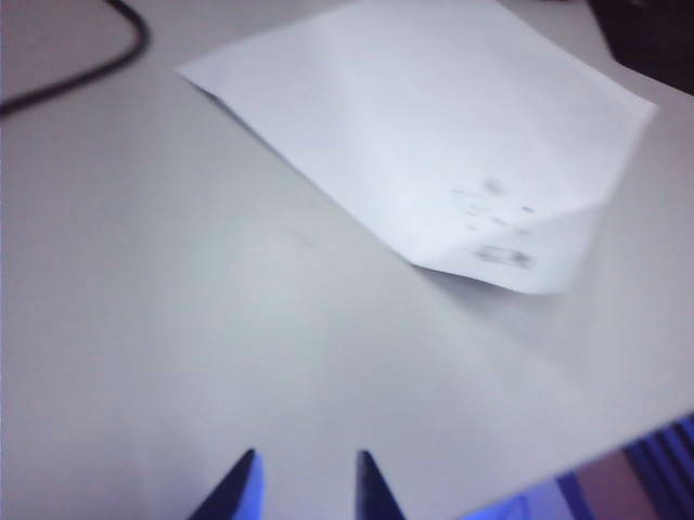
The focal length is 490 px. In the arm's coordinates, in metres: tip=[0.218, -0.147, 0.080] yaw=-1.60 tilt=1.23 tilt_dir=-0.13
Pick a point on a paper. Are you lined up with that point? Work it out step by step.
Paper: pixel (434, 142)
Spot straight below the gripper: below the image
Offset right in the image ≈ 0.067 m
Offset up in the image ≈ 0.197 m
Image right, in the arm's axes = (cos(yaw), sin(yaw)) = (cos(-1.60), sin(-1.60)) = (-0.029, -1.000)
Image up, in the arm's axes = (-sin(yaw), cos(yaw)) = (1.000, -0.029)
Move = offset right × image right + offset up × image up = 0.067 × (-0.029, -1.000) + 0.197 × (1.000, -0.029) = (0.195, -0.073) m
Goal = tip + move = (0.218, -0.147) + (0.195, -0.073) = (0.413, -0.220) m
Distance to move = √(0.195² + (-0.073)²) = 0.208 m
Lined up (within 0.02 m)? 0.208 ≥ 0.02, so no
